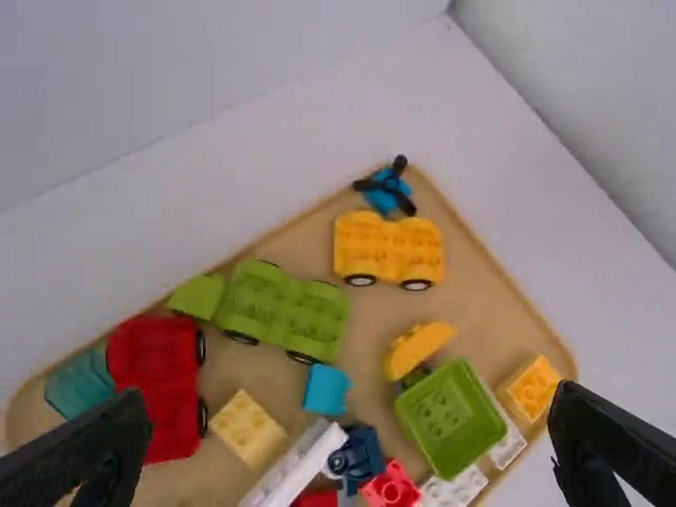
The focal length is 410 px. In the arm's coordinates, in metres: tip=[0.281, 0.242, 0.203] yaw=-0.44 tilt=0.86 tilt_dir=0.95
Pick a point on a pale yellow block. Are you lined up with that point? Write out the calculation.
Pale yellow block: pixel (248, 427)
Spot straight below the gripper: (283, 420)
Offset right in the image ≈ -0.025 m
Offset up in the image ≈ -0.005 m
Image right, in the arm's axes = (cos(yaw), sin(yaw)) = (cos(-0.44), sin(-0.44)) = (0.905, -0.426)
Image up, in the arm's axes = (-sin(yaw), cos(yaw)) = (0.426, 0.905)
Move = offset right * image right + offset up * image up = -0.025 * (0.905, -0.426) + (-0.005) * (0.426, 0.905) = (-0.025, 0.006) m
Target = tip + move = (0.281, 0.242) + (-0.025, 0.006) = (0.256, 0.248) m
Distance to move = sqrt((-0.025)^2 + 0.006^2) = 0.026 m
Lined up (within 0.02 m)? 0.026 >= 0.02, so no
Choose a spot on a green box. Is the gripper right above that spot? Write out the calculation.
Green box: pixel (451, 419)
Spot straight below the gripper: (283, 420)
Offset right in the image ≈ 0.125 m
Offset up in the image ≈ 0.000 m
Image right, in the arm's axes = (cos(yaw), sin(yaw)) = (cos(-0.44), sin(-0.44)) = (0.905, -0.426)
Image up, in the arm's axes = (-sin(yaw), cos(yaw)) = (0.426, 0.905)
Move = offset right * image right + offset up * image up = 0.125 * (0.905, -0.426) + 0.000 * (0.426, 0.905) = (0.113, -0.053) m
Target = tip + move = (0.281, 0.242) + (0.113, -0.053) = (0.394, 0.189) m
Distance to move = sqrt(0.113^2 + (-0.053)^2) = 0.125 m
Lined up (within 0.02 m)? 0.125 >= 0.02, so no
